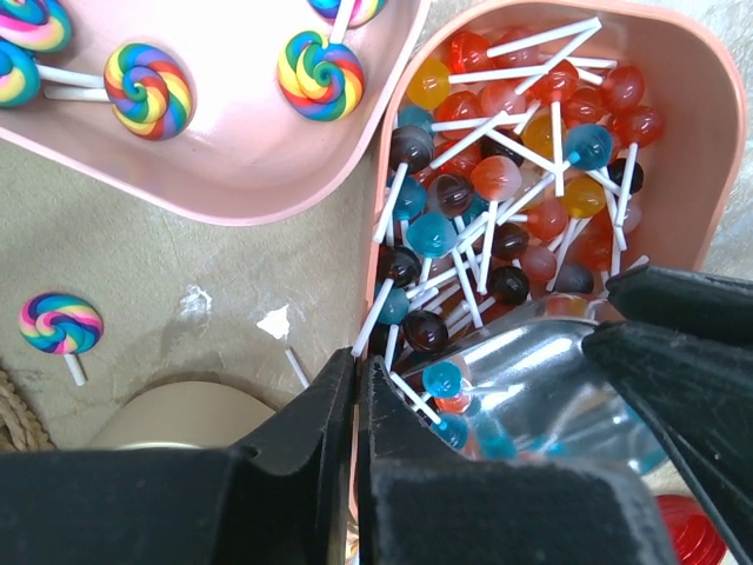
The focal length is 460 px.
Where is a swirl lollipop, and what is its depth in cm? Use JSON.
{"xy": [61, 324], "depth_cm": 16.5}
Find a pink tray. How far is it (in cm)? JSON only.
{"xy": [250, 164], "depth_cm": 15.0}
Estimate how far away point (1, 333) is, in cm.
17.0
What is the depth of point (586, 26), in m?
0.123
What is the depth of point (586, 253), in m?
0.162
